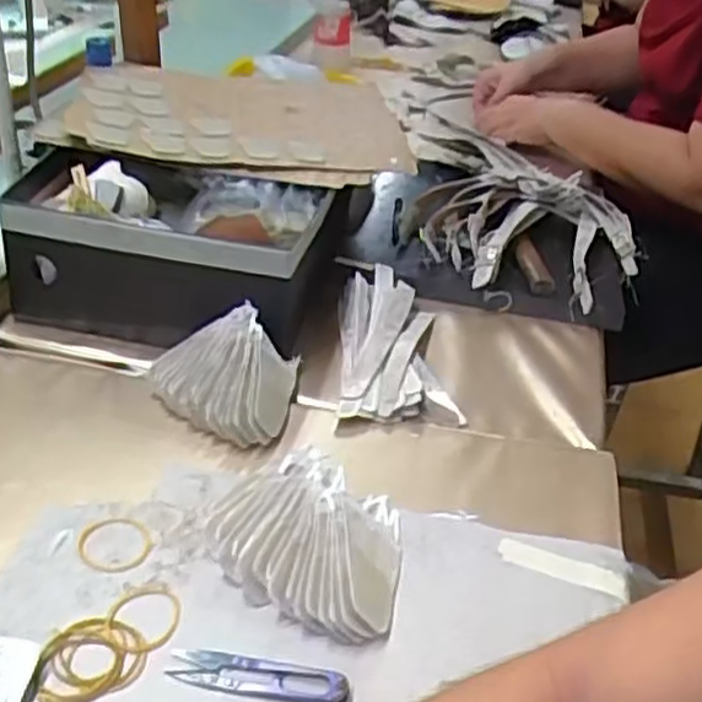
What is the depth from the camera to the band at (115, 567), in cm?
55.4
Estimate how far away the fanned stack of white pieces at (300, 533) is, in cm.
55.5
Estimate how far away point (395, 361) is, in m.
0.752
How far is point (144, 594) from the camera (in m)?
0.504
